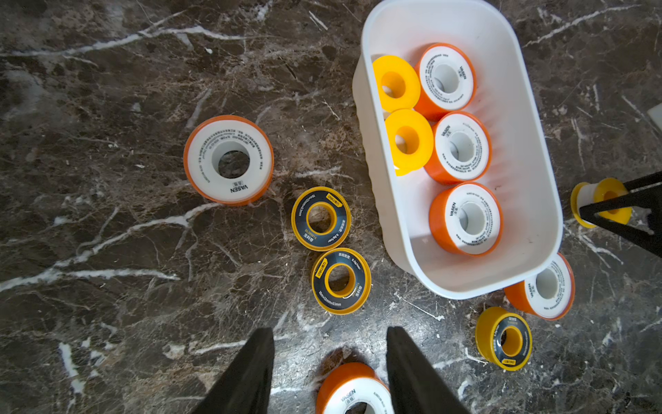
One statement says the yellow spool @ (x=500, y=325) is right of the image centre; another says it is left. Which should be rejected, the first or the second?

the second

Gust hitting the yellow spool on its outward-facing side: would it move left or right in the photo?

left

